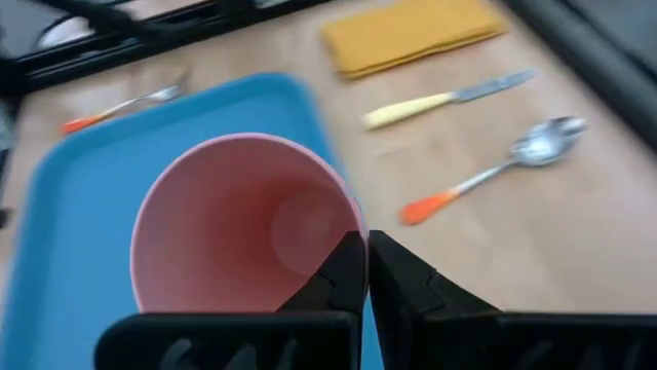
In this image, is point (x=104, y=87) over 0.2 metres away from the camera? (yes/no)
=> Yes.
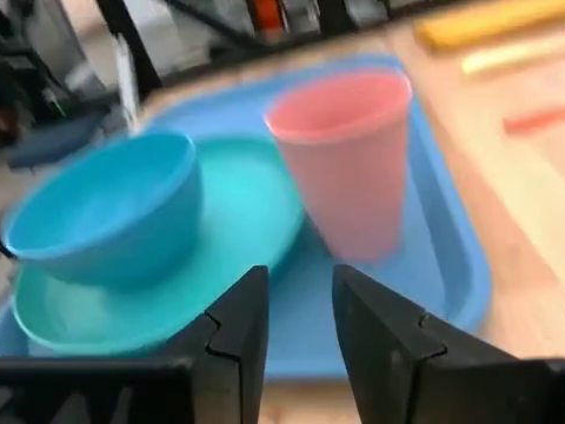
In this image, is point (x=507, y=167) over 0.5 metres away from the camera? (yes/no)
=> No.
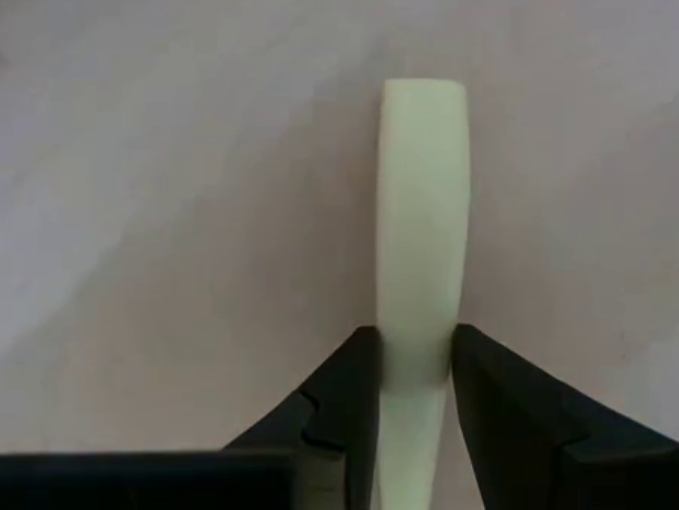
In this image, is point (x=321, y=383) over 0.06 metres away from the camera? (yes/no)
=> Yes.
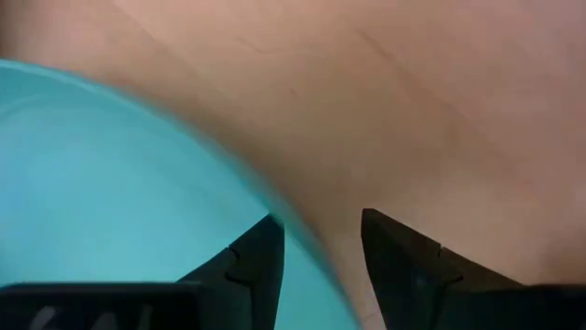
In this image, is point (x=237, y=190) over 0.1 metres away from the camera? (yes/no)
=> Yes.
